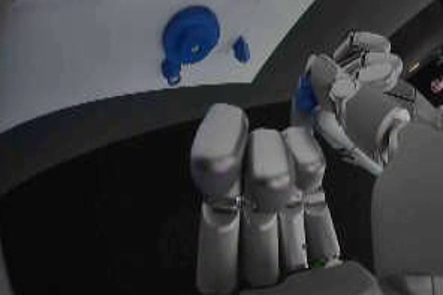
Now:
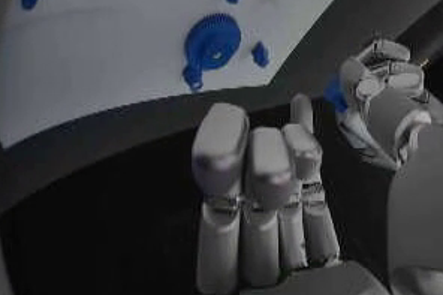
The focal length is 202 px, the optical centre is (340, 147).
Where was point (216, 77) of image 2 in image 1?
[194, 71]
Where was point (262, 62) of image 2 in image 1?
[243, 57]
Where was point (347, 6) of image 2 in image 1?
[333, 3]
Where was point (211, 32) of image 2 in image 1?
[189, 25]
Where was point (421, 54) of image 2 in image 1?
[411, 56]
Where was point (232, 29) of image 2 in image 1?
[211, 22]
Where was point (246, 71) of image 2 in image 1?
[226, 66]
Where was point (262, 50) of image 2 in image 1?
[243, 45]
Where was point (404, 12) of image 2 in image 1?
[393, 13]
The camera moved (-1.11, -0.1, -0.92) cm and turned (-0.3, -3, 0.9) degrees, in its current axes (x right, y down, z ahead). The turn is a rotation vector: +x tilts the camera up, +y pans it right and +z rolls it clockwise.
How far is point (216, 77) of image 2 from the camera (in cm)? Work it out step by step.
Match in image 1: (194, 71)
Lens distortion: too large to triangulate
Estimated depth ≈ 23.5 cm
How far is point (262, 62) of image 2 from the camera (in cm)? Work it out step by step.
Match in image 1: (243, 57)
Lens distortion: too large to triangulate
Estimated depth ≈ 24.2 cm
